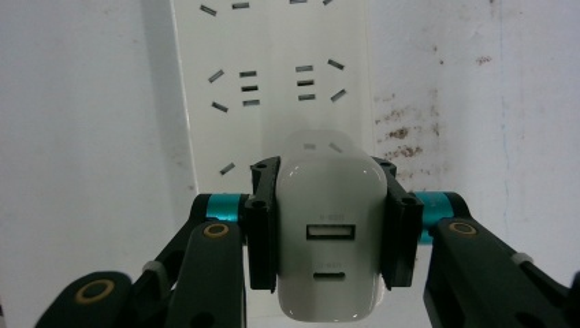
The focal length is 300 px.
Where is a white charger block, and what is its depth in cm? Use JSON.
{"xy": [331, 185], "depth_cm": 7.8}
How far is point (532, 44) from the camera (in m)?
0.161
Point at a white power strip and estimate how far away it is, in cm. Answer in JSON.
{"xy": [274, 53], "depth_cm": 13.2}
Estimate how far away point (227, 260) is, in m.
0.060
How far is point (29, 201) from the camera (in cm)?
16.6
